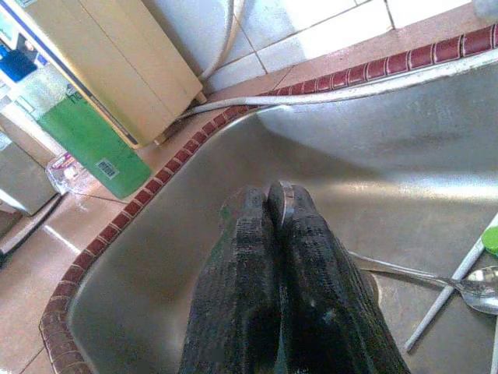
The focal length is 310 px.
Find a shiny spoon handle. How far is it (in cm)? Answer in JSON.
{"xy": [374, 265], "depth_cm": 31.9}
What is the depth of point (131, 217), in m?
0.371
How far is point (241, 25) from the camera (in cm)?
41.8
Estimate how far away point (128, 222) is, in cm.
36.8
